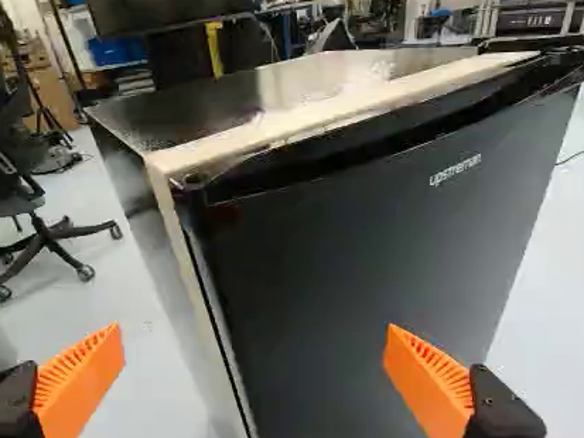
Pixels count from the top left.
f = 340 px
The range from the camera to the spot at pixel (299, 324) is 26.4cm.
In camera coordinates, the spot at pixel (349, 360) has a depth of 32.6cm.
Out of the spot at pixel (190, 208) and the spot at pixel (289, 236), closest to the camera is the spot at pixel (190, 208).
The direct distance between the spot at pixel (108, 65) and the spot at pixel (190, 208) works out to 456.5cm.
